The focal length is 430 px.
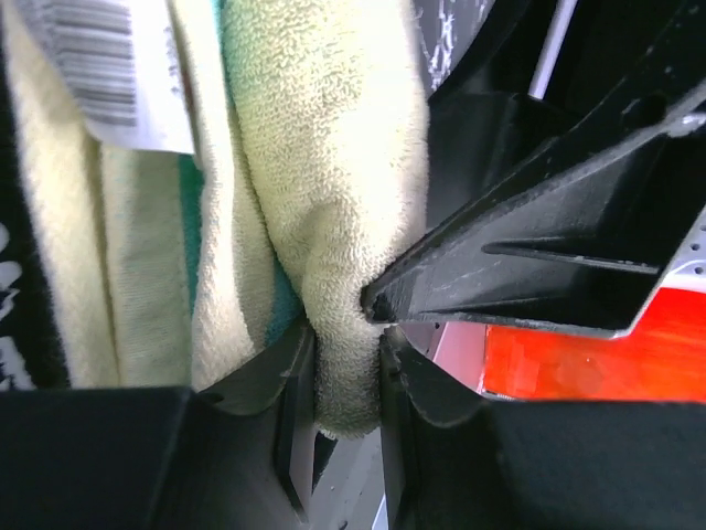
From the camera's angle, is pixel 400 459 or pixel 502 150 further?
pixel 502 150

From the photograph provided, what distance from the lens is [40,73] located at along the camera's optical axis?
7.7 centimetres

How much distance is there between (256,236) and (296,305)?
0.028 m

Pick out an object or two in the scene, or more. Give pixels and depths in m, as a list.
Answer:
- towel (332, 188): 0.110 m

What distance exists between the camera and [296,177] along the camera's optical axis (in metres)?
0.111

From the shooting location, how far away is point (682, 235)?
110 mm

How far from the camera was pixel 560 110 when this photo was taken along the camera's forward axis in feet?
0.431

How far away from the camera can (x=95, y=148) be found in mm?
88

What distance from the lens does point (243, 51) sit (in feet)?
0.343

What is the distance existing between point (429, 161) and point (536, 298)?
0.059 m

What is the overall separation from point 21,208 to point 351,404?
88mm

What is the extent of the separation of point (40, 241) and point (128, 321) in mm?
27

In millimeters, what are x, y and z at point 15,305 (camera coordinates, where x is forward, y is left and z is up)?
(82, 66, -7)

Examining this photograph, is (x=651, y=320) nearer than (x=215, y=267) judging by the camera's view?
No

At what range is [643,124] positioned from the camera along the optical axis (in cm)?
9.5

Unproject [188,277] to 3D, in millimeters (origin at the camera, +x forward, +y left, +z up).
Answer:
(112, 43, -2)

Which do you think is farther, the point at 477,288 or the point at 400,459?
the point at 477,288

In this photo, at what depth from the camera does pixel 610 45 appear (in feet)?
0.398
